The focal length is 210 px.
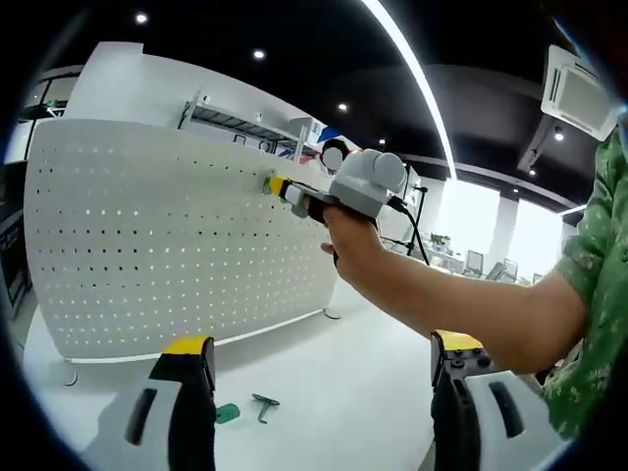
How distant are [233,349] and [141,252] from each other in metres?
0.26

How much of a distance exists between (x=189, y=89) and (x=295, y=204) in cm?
278.0

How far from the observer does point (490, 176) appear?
3536 mm

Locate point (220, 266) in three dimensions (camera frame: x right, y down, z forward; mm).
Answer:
(-164, 43, 315)

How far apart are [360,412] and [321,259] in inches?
14.33

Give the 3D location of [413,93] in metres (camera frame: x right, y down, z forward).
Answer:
(1.344, -2.093, 2.186)

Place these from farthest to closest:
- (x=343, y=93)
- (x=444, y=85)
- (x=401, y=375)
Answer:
(x=343, y=93) → (x=444, y=85) → (x=401, y=375)

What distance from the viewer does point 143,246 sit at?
208mm

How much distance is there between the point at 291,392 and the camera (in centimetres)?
28.2

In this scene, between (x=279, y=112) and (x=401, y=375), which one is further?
(x=279, y=112)

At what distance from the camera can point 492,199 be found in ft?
13.24

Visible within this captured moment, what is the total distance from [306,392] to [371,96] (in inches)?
139.08

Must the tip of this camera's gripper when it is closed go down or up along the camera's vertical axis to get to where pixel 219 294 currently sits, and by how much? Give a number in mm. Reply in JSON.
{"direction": "down", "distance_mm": 45}

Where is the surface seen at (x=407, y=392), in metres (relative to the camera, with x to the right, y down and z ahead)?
(0.179, 0.307, 0.309)

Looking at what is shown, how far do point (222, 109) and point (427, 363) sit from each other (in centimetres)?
245.3

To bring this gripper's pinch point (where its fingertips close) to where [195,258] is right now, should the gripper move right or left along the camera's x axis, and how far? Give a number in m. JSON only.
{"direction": "left", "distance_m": 0.187}

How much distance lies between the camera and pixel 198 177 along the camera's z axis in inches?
9.69

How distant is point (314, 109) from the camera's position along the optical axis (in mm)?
3176

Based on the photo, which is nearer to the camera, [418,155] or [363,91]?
[363,91]

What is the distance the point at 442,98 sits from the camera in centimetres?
203.3

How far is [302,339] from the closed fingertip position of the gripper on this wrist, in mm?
370

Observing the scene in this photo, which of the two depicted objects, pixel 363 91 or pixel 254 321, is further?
pixel 363 91

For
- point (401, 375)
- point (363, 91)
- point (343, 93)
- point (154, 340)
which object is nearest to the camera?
point (154, 340)

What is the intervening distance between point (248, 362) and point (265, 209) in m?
0.29

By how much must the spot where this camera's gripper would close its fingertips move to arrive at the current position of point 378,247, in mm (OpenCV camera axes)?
(66, -43, 93)

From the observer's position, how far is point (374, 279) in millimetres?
207

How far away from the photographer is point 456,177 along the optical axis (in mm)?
4549
